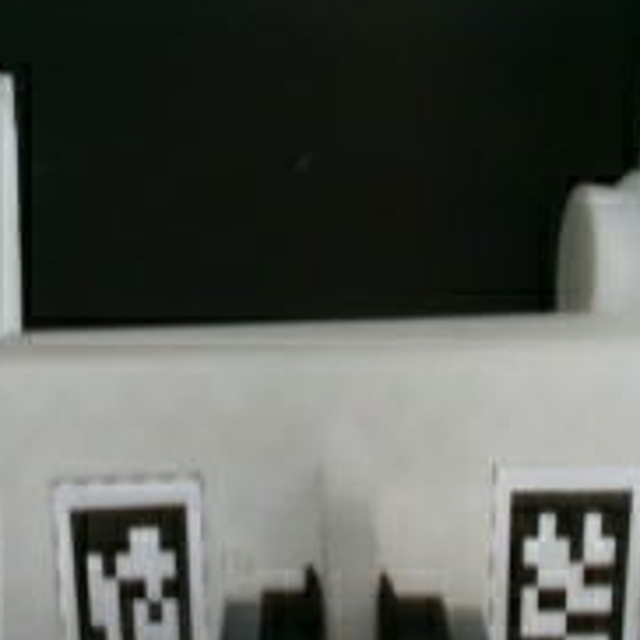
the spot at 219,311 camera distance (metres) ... 0.147
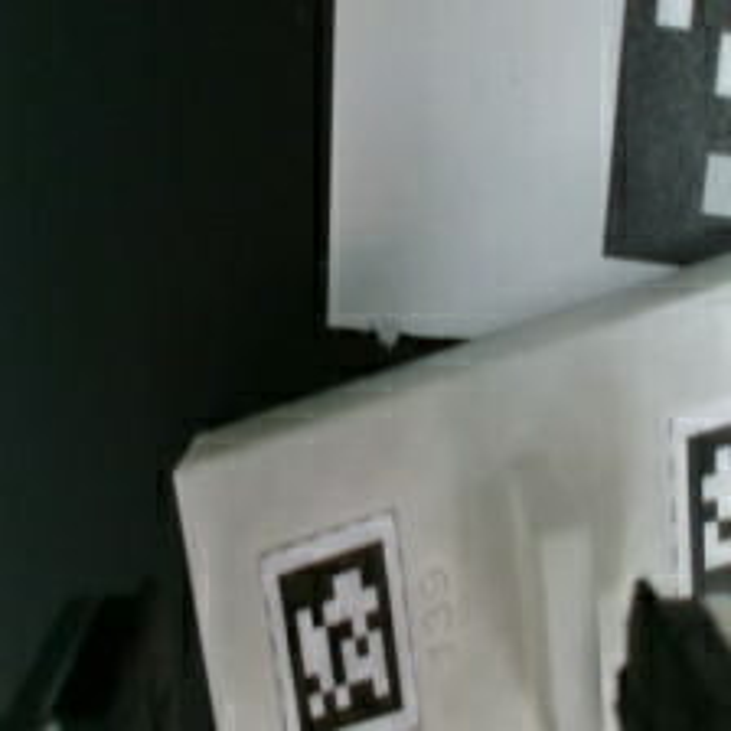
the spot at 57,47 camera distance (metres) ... 0.096
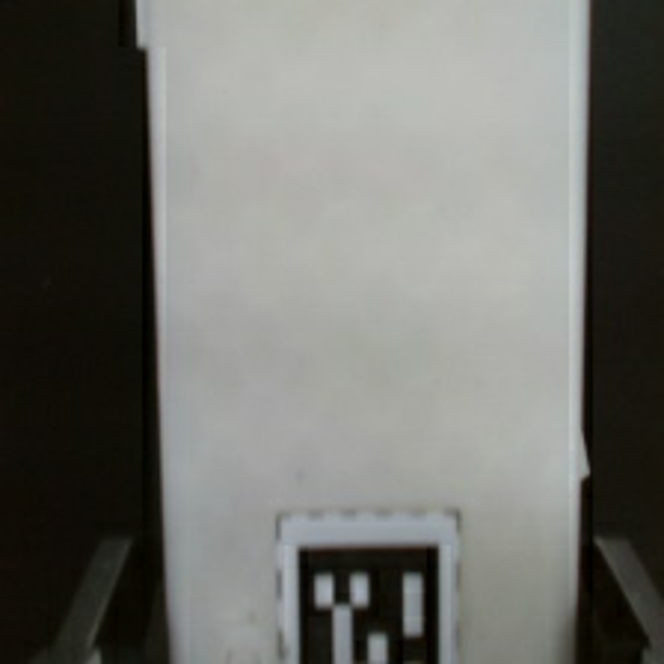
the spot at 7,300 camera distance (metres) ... 0.239
